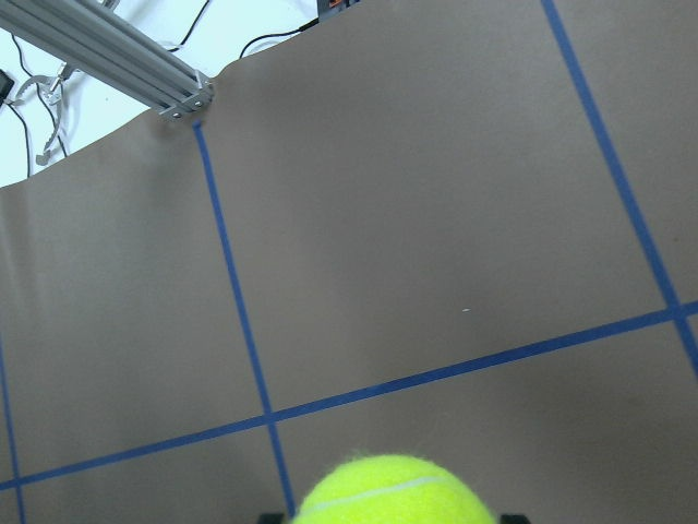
<question>How far is the point at <271, 381> from where the picture was taken?</question>
<answer>Maybe 537 mm.</answer>
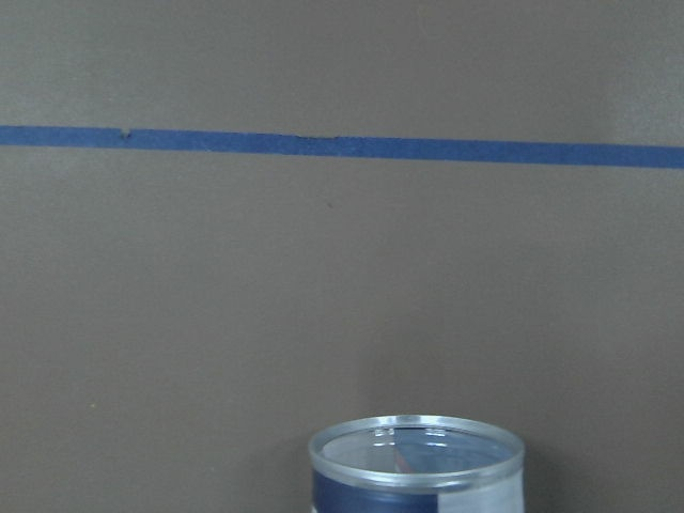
<question>How far is the point at <639, 470> from where the picture was taken?</question>
<answer>Maybe 218 mm.</answer>
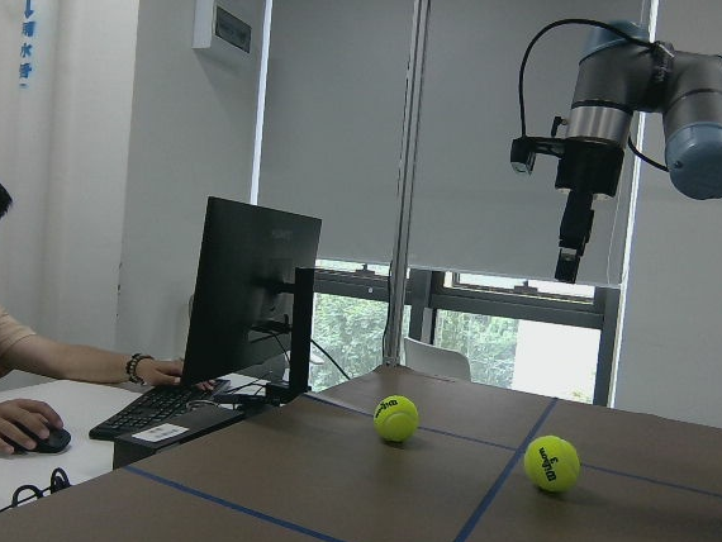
<question>How far is the point at <537, 532> from where the picture was taken?</question>
<answer>Maybe 630 mm.</answer>
